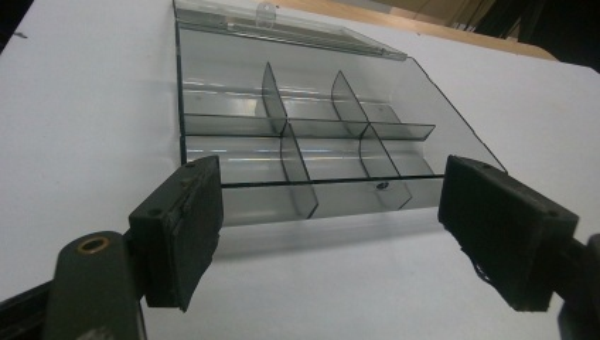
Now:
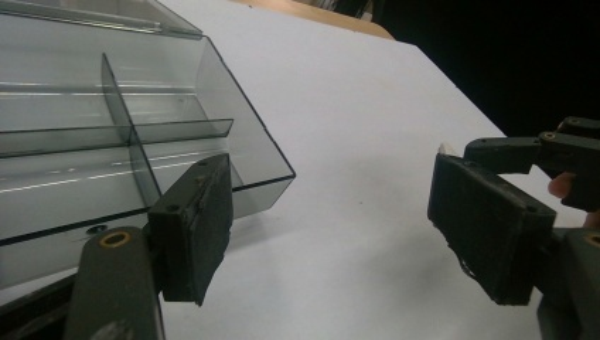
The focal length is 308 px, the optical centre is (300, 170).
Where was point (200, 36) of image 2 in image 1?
[404, 57]
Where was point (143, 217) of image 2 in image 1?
[402, 184]
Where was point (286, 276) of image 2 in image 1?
hidden
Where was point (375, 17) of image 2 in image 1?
[522, 37]
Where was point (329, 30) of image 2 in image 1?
[492, 53]
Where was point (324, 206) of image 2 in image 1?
hidden
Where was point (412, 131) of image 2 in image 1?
[597, 157]
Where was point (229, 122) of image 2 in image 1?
[431, 128]
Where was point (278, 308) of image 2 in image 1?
[479, 288]
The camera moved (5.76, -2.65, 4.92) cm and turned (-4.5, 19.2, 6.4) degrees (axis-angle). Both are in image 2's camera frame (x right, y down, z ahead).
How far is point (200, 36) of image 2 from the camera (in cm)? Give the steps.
Same point in image 1: (404, 57)
Lens distortion: small
With the camera's turn undone = (404, 57) rotated by (4.5, -19.2, -6.4) degrees = (285, 30)
Shift in x = 285 − 200 = 85 px
Pixels from centre = 285 − 300 = -15 px
Depth = (focal length × move right − pixels from centre × move ahead) / shift = (308 × 5.76 − (-15) × 4.92) / 85 = (1774.08 − (-73.8)) / 85 = 1847.88 / 85 = 21.7 cm
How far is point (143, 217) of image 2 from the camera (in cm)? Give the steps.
Same point in image 1: (402, 184)
Lens distortion: small
With the camera's turn undone = (402, 184) rotated by (4.5, -19.2, -6.4) degrees = (295, 154)
Shift in x = 295 − 143 = 152 px
Pixels from centre = 295 − 300 = -5 px
Depth = (focal length × move right − pixels from centre × move ahead) / shift = (308 × 5.76 − (-5) × 4.92) / 152 = (1774.08 − (-24.6)) / 152 = 1798.68 / 152 = 11.8 cm
